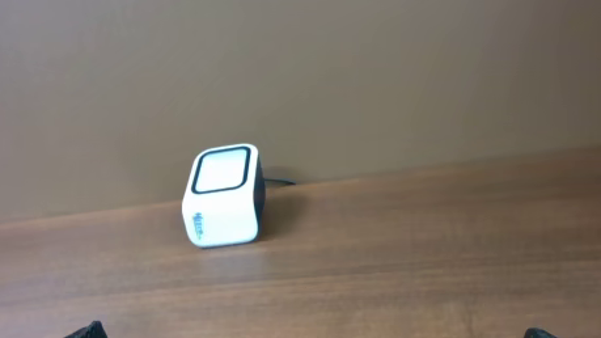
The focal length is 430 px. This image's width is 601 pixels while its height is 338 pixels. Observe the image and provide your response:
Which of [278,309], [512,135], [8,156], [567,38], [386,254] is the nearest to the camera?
[278,309]

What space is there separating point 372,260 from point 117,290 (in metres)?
0.286

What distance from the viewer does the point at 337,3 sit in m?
0.540

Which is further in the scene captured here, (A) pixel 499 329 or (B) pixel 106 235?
(B) pixel 106 235

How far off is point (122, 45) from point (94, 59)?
0.159 feet

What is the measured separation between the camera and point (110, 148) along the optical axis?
0.660 meters

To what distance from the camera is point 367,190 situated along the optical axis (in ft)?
1.910

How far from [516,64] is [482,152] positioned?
12.3 centimetres

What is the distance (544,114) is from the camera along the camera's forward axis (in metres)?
0.562

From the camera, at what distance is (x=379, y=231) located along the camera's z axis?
47.9cm

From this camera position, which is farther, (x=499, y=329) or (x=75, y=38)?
(x=75, y=38)

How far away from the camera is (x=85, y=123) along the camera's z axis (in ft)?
2.124

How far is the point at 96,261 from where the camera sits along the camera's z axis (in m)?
0.545

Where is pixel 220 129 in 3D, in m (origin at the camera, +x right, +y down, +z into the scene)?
(-0.116, -0.057, 0.626)

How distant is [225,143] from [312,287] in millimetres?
298

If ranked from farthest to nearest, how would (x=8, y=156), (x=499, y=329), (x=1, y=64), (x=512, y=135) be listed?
(x=8, y=156), (x=1, y=64), (x=512, y=135), (x=499, y=329)

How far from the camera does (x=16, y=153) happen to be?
0.683m

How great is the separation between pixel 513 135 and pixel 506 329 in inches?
13.46

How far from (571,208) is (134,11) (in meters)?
0.582

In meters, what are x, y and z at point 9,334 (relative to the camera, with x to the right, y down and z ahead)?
(-0.300, 0.171, 0.435)

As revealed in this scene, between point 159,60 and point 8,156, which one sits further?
point 8,156

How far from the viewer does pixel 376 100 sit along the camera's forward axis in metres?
0.582

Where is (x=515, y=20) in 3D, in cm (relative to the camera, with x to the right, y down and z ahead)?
(26.4, -18.3, 52.2)
